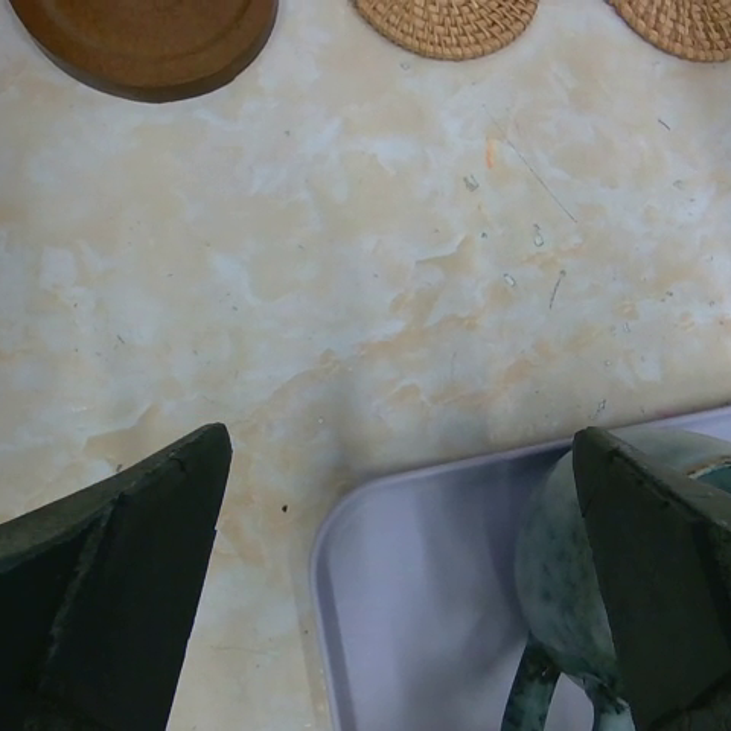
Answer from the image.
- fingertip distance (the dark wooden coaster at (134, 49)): 21 centimeters
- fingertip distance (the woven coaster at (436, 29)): 21 centimeters
